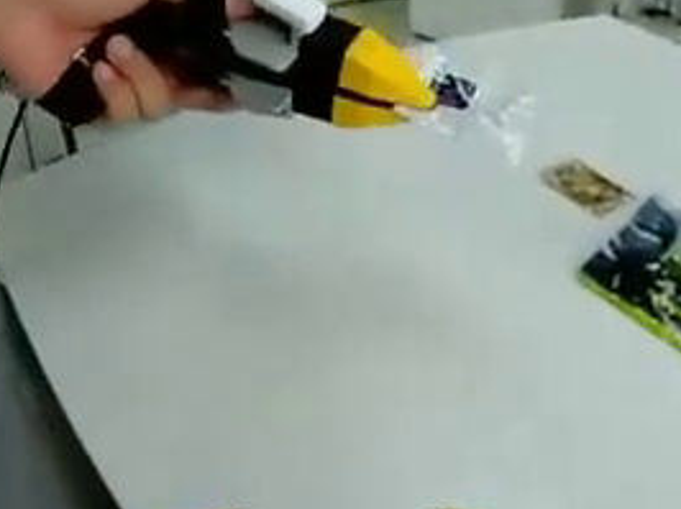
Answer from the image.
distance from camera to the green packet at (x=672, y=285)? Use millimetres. 315
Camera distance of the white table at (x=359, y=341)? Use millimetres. 279
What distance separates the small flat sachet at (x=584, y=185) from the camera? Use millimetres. 412
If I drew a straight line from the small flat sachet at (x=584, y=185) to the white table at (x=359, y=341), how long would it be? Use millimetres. 254
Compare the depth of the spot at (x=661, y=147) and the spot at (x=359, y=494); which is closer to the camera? spot at (x=359, y=494)
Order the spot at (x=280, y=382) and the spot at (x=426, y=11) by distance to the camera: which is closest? spot at (x=280, y=382)
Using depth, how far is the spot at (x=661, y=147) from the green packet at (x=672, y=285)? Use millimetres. 245
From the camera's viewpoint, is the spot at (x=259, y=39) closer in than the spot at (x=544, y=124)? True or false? true
